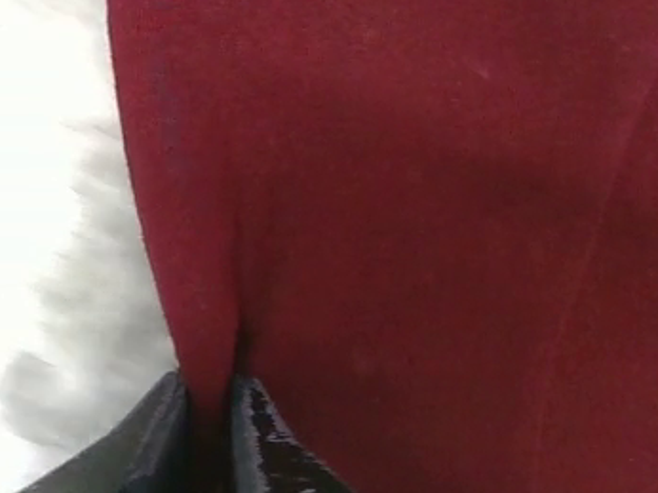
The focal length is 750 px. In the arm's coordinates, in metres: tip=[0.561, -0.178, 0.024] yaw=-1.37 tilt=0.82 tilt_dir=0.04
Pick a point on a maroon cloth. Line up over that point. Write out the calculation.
Maroon cloth: pixel (489, 113)
Going straight down, the gripper lands at: (209, 392)
Offset right in the picture ≈ 0.055 m
Offset up in the picture ≈ 0.056 m
Picture right, in the arm's axes = (cos(yaw), sin(yaw)) = (cos(-1.37), sin(-1.37)) = (0.199, -0.980)
Picture up, in the arm's axes = (-sin(yaw), cos(yaw)) = (0.980, 0.199)
Move = offset right × picture right + offset up × picture up = 0.055 × (0.199, -0.980) + 0.056 × (0.980, 0.199) = (0.066, -0.043) m
Goal = tip + move = (0.561, -0.178) + (0.066, -0.043) = (0.627, -0.221) m
Length of the move = √(0.066² + (-0.043)²) = 0.079 m
Lined up already (within 0.02 m)? 0.079 ≥ 0.02, so no
